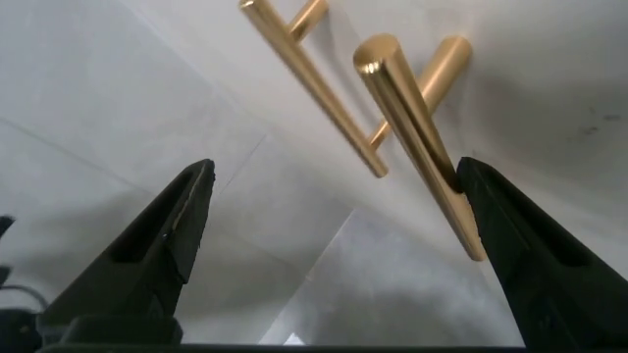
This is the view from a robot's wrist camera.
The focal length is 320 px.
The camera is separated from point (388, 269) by seventy-five centimetres.
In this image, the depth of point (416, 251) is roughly seventy-three centimetres.
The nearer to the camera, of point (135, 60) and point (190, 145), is point (135, 60).
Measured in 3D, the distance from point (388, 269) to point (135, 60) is sixty-five centimetres.
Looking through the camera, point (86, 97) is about forty-five centimetres away.
